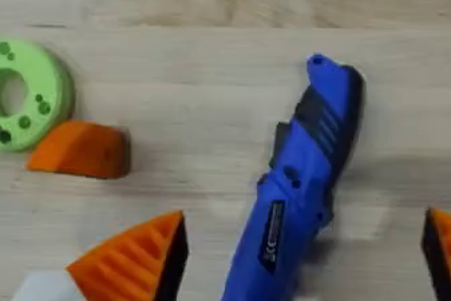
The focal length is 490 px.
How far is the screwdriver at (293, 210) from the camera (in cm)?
35.2
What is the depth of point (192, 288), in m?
0.383
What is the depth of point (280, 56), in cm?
38.0
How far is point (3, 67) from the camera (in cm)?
37.6
